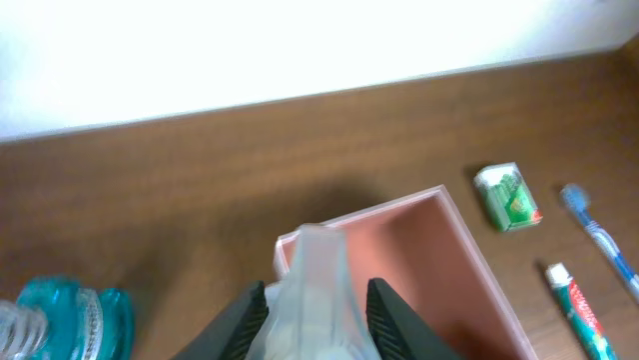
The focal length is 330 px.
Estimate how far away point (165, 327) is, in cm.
34.4
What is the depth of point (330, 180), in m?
0.451
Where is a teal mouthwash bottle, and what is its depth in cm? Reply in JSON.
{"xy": [65, 323], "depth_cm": 22.8}
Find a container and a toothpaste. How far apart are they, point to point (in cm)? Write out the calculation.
Container: at (411, 246), depth ≈ 42.5 cm
Toothpaste: at (586, 328), depth ≈ 39.4 cm
Difference in the image plane ≈ 22.8 cm
Depth difference = 42.5 - 39.4 = 3.1 cm
Distance = sqrt(difference in the image plane^2 + depth difference^2) = sqrt(22.8^2 + 3.1^2) = 23.0 cm
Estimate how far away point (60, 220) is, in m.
0.379
